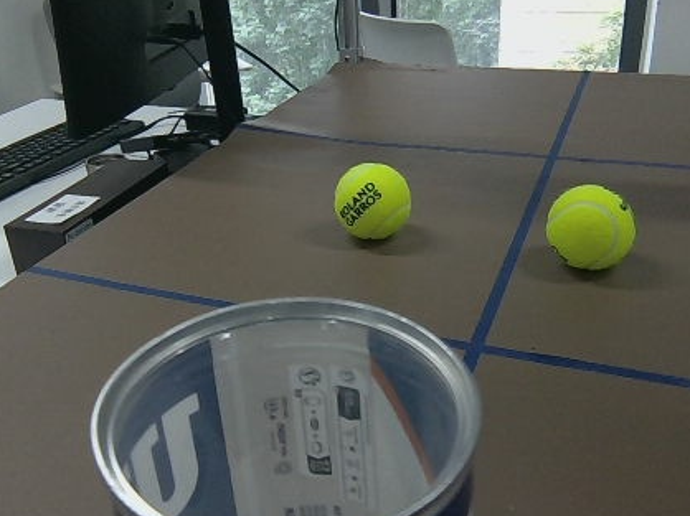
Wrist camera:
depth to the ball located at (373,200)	0.660 m
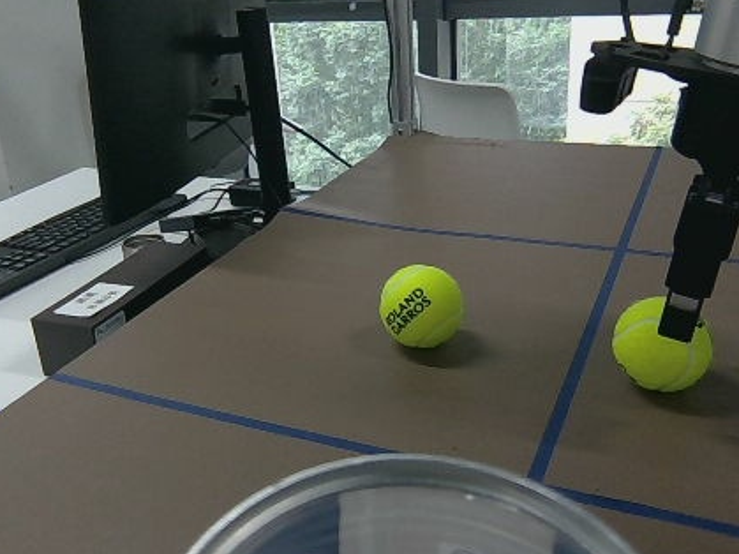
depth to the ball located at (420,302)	0.650 m
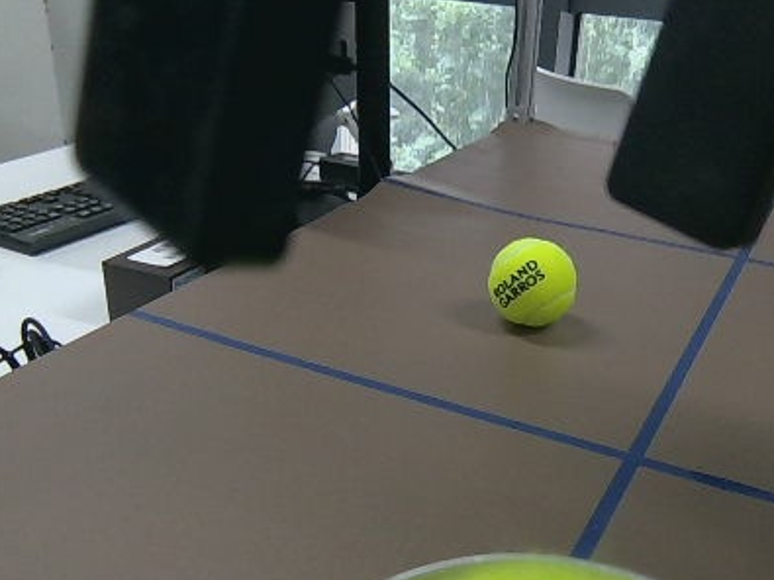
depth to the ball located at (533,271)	0.683 m
